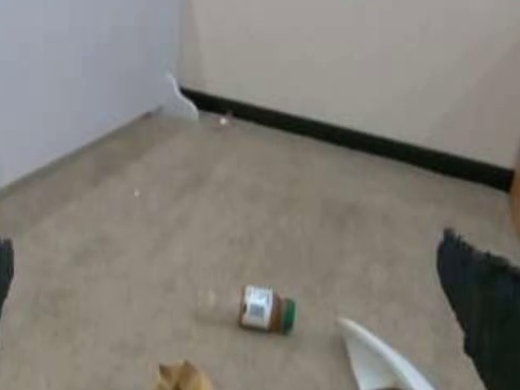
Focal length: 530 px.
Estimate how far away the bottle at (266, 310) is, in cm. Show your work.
True size ~ 9.4 cm
Edges: (240, 306), (295, 315)
Size in the image = sqrt((295 - 240)**2 + (315 - 306)**2) = 56 px
Depth = focal length * true size / size in the image = 530 * 9.4 / 56 = 89.0 cm
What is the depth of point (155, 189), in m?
1.339
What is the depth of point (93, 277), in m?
0.992
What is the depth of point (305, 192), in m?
1.417
